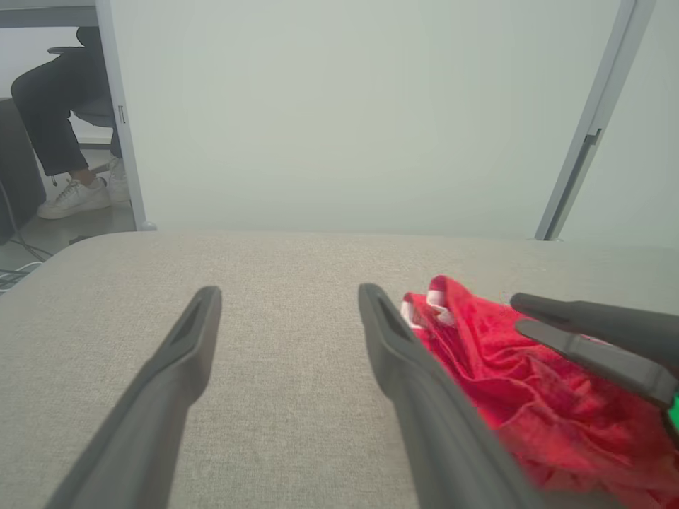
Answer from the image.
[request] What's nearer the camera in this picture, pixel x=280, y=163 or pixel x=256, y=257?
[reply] pixel x=256, y=257
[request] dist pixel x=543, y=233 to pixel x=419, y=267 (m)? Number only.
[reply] 0.667
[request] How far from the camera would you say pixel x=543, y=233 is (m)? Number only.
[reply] 0.954
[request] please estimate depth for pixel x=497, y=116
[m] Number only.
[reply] 0.818
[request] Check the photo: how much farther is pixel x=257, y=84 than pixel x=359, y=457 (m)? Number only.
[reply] 0.522
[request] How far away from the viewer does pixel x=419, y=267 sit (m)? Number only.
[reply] 0.444
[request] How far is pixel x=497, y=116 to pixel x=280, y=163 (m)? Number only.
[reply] 0.497
